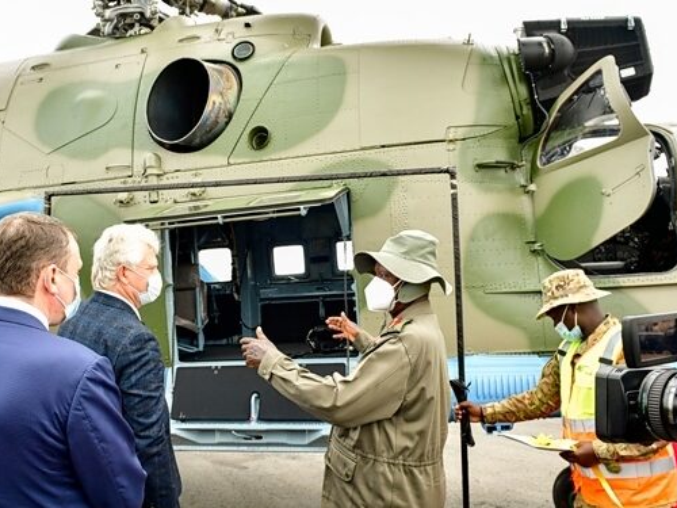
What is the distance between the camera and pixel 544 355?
16.9 ft

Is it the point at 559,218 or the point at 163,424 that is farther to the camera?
the point at 559,218

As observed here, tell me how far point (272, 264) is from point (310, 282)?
394 mm

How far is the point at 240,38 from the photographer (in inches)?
241

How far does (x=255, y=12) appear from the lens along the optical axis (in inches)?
318

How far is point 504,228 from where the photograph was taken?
5342 millimetres

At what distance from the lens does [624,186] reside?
5.10 meters

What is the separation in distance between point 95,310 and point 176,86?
12.4ft

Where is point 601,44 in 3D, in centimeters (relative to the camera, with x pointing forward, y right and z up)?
(633, 228, 182)

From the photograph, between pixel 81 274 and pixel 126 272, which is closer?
pixel 126 272

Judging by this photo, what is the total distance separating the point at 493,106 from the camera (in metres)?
5.58

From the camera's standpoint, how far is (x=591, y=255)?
6.04 meters

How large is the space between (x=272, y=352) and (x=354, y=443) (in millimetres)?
495

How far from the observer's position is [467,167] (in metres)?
5.42

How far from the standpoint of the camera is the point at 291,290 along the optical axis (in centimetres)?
660

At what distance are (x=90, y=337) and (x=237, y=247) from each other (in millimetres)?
3964

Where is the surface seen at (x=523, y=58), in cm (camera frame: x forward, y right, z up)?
(559, 142, 150)

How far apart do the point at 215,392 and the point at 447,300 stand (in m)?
1.78

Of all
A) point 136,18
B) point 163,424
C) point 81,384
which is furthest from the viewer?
point 136,18

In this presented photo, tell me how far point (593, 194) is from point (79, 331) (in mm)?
3887

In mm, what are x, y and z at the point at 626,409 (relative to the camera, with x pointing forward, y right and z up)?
(2367, 930, -504)

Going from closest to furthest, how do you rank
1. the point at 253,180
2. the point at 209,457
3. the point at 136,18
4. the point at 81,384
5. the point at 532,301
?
1. the point at 81,384
2. the point at 253,180
3. the point at 532,301
4. the point at 136,18
5. the point at 209,457

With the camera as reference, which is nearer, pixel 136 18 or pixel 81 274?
pixel 81 274
